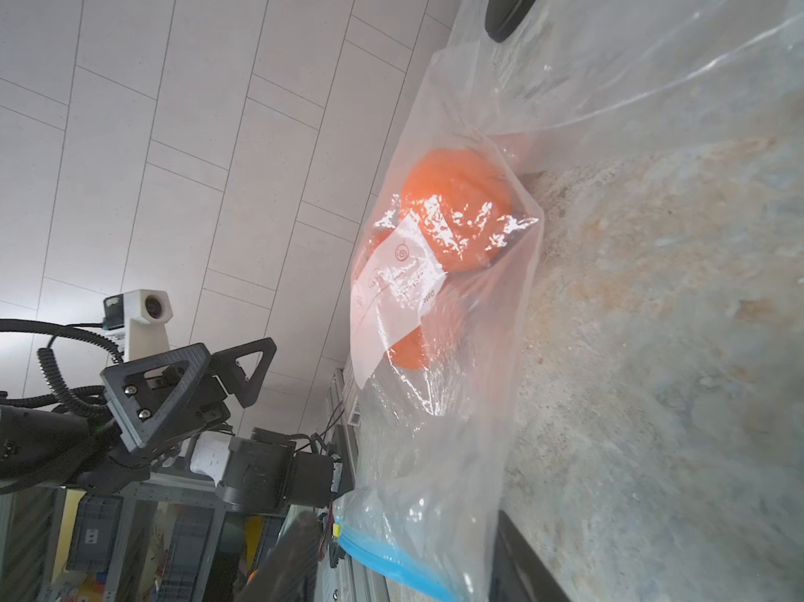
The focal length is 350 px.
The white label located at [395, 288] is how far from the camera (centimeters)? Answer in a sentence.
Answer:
The white label located at [395, 288] has a depth from the camera of 24.7 centimeters.
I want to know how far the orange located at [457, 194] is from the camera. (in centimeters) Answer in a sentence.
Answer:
The orange located at [457, 194] is at a depth of 21.9 centimeters.
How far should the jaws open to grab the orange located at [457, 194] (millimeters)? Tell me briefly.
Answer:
The orange located at [457, 194] is approximately 62 millimeters in width.
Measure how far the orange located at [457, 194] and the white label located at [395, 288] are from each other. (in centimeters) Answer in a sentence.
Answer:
A string stretched from the orange located at [457, 194] to the white label located at [395, 288] would measure 7.2 centimeters.
